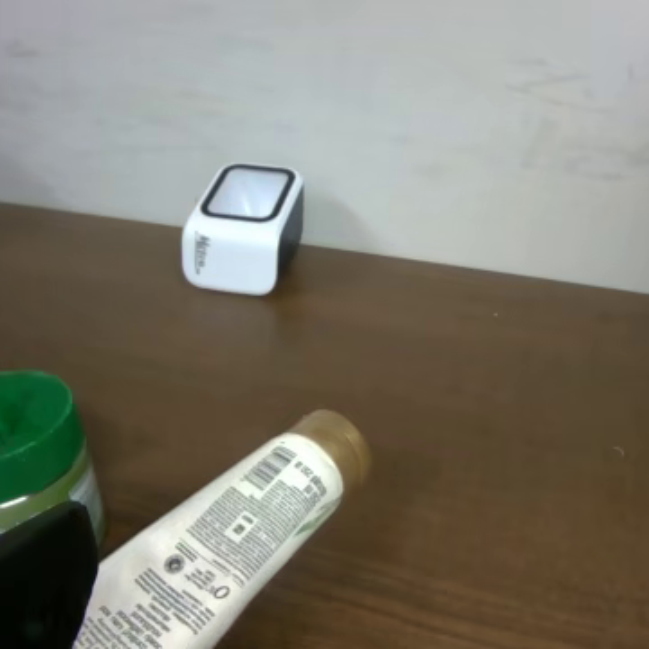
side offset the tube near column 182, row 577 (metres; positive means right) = -0.083
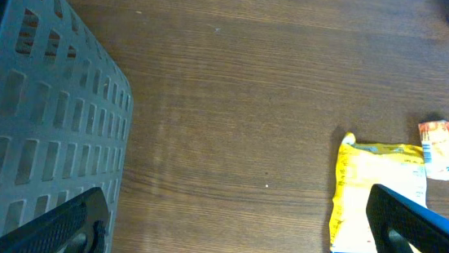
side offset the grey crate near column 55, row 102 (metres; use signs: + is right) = -0.135
